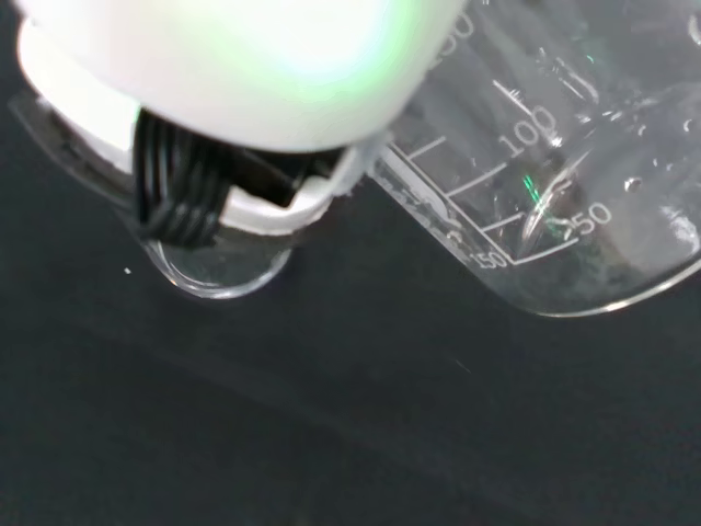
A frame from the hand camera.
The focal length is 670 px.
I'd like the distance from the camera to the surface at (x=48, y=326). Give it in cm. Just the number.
28.4

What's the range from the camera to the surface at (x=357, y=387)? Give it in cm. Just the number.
27.6

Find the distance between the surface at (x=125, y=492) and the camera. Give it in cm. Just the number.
26.0

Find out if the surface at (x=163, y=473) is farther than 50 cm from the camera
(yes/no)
no

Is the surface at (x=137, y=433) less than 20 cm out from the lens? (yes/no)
no

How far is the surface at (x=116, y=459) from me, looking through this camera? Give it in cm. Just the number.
26.4

